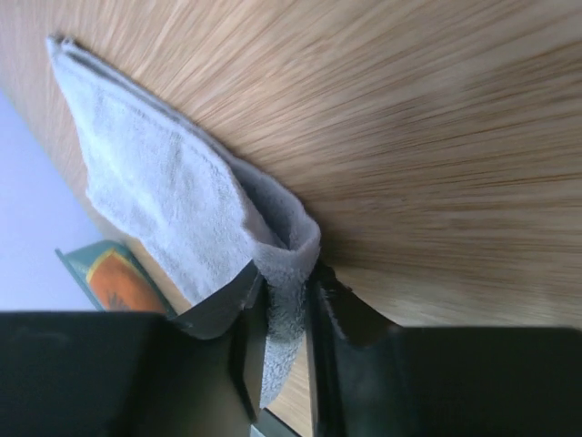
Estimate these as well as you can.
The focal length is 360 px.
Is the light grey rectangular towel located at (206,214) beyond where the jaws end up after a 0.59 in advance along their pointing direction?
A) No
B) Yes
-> B) Yes
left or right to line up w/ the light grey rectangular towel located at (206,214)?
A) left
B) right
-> A) left
